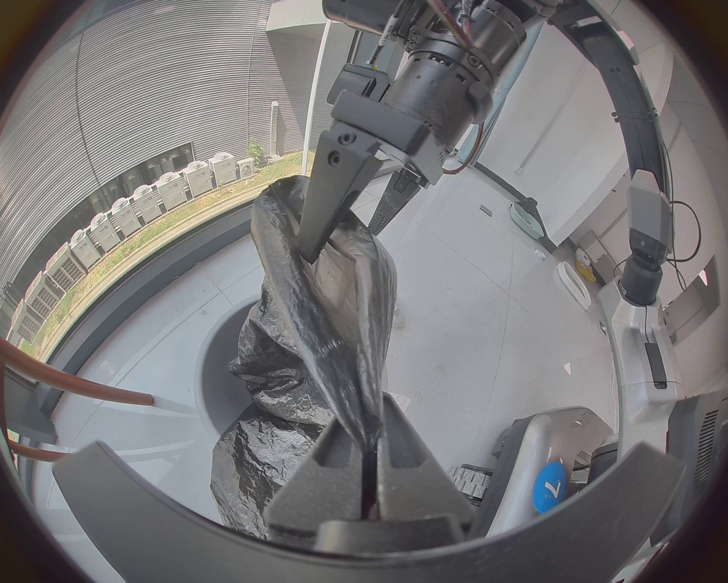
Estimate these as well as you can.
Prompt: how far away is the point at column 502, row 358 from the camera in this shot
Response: Its depth is about 59.0 cm.

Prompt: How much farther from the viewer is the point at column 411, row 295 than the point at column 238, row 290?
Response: 15.3 cm more distance.

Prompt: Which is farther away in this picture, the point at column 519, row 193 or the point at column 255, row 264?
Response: Probably the point at column 519, row 193.

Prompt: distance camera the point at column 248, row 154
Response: Maybe 52.0 cm.

